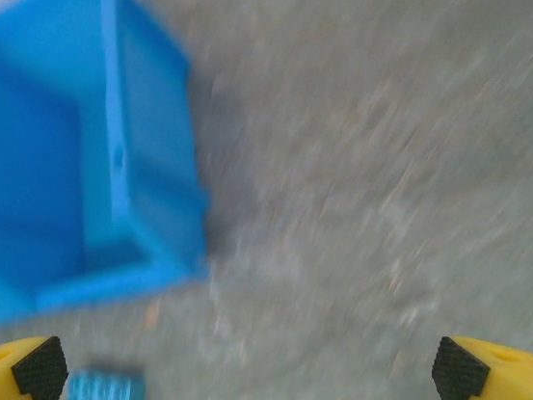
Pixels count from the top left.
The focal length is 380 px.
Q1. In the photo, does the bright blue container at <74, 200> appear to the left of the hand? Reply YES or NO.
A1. YES

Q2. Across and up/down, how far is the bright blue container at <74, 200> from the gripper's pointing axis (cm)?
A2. The sideways and vertical offset from the gripper's axis to the bright blue container at <74, 200> is 16.5 cm left and 7.4 cm down.

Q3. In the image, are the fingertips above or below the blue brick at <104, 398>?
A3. In the image, the fingertips are above the blue brick at <104, 398>.

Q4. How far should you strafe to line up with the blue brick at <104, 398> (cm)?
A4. I need to move sideways to line up with the blue brick at <104, 398>, and the move is 11.3 cm left.

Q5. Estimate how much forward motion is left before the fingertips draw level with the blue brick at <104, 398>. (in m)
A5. Moving straight along its axis, the tool tip reaches the level of the blue brick at <104, 398> after 0.133 m.

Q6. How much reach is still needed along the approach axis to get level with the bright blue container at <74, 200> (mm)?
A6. Along where the gripper points, the separation between its tips and the bright blue container at <74, 200> is 259 mm.

